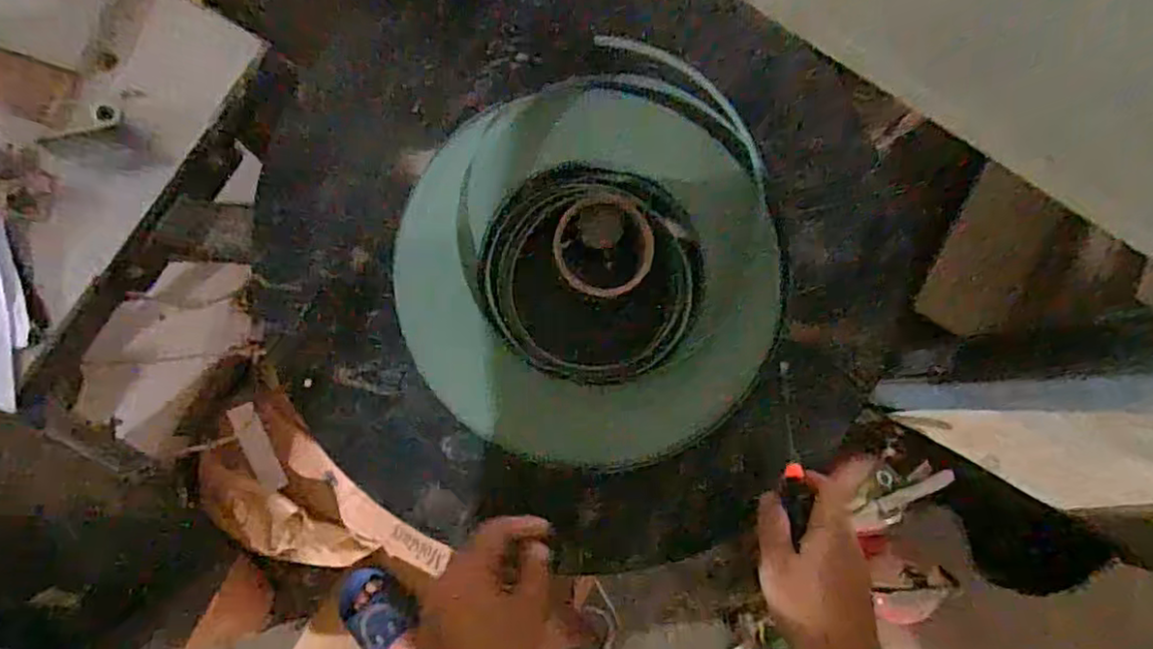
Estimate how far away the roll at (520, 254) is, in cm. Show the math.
Opposite edges: (603, 73), (600, 471)
Actual size ~ 34.9 cm
Size in the image = sqrt((603 - 600)**2 + (471 - 73)**2) = 398 px
Focal length ~ 660 px
Distance from the camera = focal length * actual size / size in the image = 660 * 34.9 / 398 = 57.9 cm
